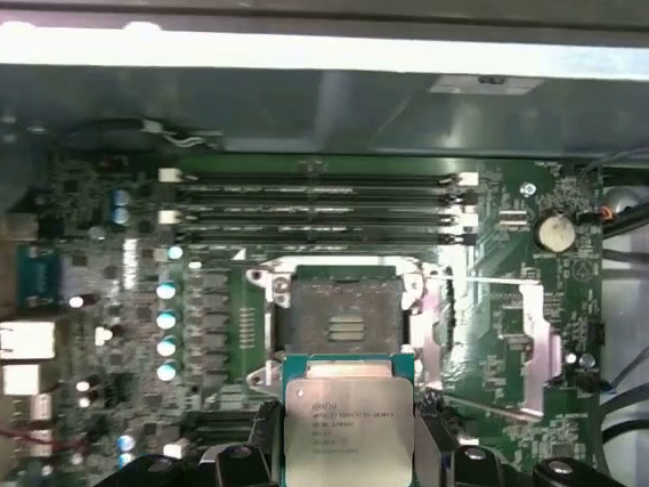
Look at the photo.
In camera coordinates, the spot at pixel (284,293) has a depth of 0.236 meters.
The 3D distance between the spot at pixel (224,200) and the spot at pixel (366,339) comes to 0.104 meters.
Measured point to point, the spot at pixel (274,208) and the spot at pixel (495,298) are 0.129 meters apart.
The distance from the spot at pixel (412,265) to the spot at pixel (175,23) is 0.180 meters.
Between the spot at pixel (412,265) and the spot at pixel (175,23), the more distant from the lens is the spot at pixel (412,265).
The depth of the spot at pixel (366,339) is 0.239 meters.
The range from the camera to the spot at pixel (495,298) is 0.247 meters.
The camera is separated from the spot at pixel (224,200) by 0.234 meters.
